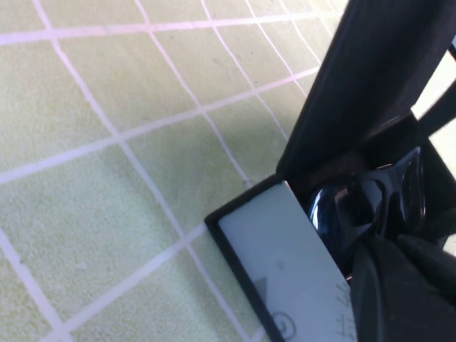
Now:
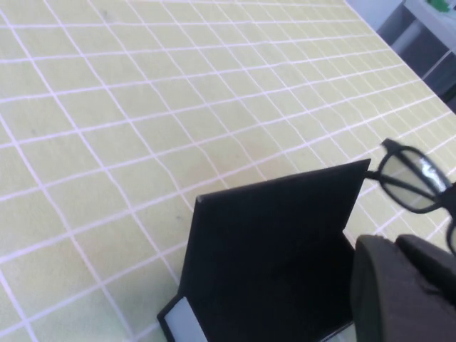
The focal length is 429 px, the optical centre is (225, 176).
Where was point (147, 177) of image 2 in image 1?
out of view
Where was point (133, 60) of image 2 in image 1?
out of view
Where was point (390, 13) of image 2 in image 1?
out of view
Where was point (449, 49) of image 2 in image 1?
out of view
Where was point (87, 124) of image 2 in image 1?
out of view
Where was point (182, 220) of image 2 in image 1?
[222, 66]
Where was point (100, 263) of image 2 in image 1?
[110, 101]
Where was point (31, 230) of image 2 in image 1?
out of view
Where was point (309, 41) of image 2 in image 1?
out of view
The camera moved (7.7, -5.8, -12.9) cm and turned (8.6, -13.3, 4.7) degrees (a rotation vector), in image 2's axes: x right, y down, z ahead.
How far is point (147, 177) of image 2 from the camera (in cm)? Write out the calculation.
Match in image 1: out of view, so can't triangulate
Estimated depth ~ 34.5 cm
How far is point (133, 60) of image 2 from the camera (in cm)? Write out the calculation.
Match in image 1: out of view, so can't triangulate
Estimated depth ~ 44.7 cm
